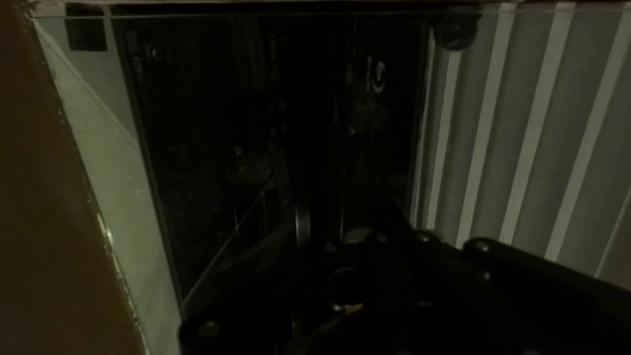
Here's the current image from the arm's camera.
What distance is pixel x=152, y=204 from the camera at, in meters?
Approximately 0.342 m.
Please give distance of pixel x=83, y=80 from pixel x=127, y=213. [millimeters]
Best guess: 117 mm.
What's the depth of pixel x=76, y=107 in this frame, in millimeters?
I'd estimate 285 mm.
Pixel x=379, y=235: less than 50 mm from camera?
no
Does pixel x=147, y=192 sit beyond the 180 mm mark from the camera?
yes
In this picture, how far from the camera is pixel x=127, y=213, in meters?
The camera is 0.325 m from pixel x=127, y=213.
